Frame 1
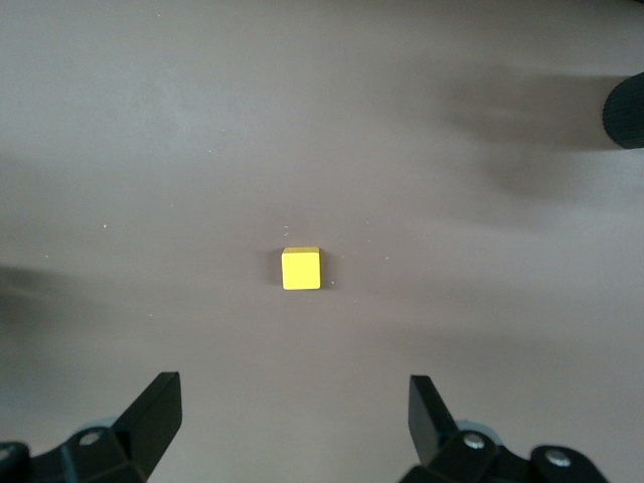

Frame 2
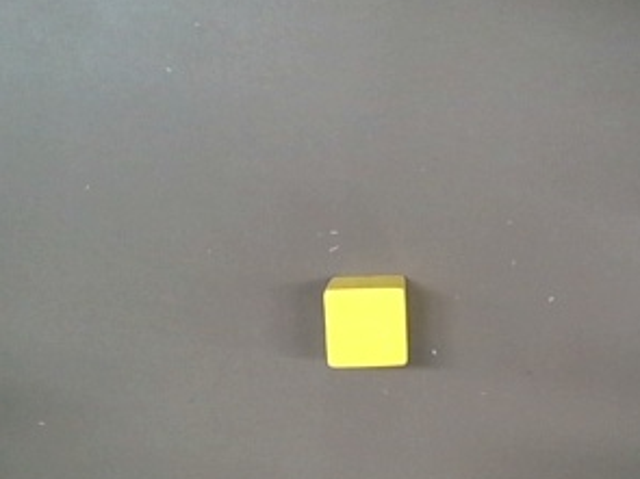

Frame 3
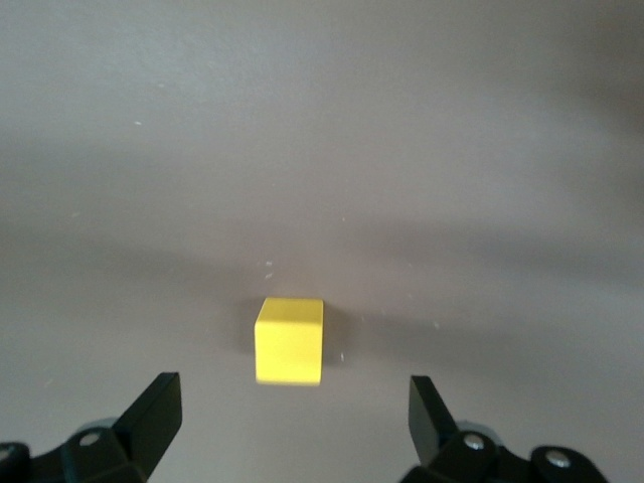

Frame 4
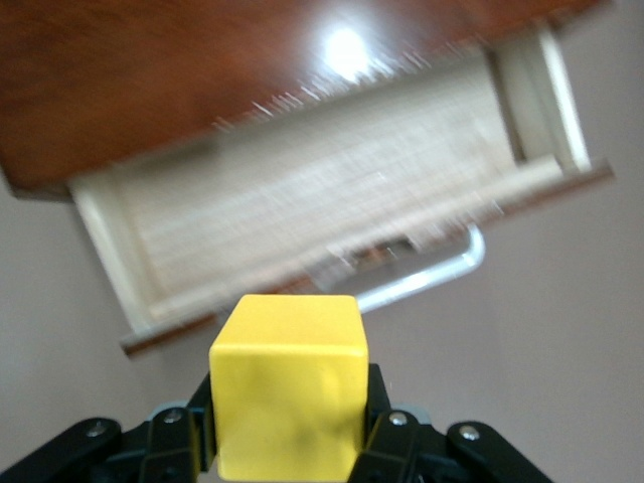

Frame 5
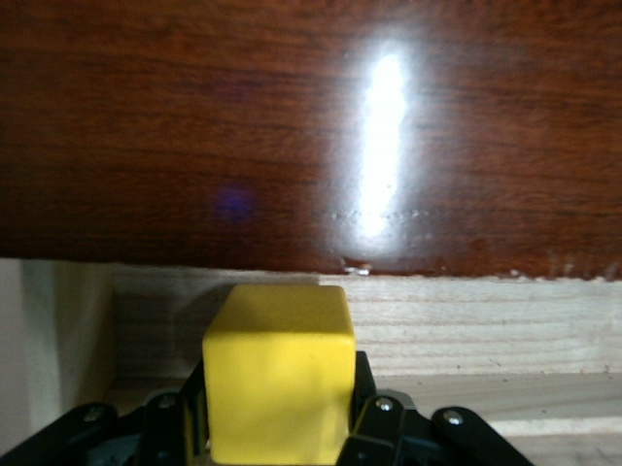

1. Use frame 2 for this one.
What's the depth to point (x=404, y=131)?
54.6 centimeters
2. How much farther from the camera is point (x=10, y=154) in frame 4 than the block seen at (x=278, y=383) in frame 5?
7.2 centimeters
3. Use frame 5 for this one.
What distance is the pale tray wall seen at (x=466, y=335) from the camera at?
20.4 centimeters
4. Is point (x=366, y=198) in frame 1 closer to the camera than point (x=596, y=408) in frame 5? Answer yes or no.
no
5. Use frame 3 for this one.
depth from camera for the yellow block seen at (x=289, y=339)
28.4 centimeters
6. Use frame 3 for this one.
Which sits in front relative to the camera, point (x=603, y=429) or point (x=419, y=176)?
point (x=419, y=176)
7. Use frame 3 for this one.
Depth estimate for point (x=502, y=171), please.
29.7 centimeters
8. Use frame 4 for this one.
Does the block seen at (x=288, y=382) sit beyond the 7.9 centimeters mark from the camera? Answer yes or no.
yes
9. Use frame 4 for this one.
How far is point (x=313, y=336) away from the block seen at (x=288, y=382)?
1.7 centimeters
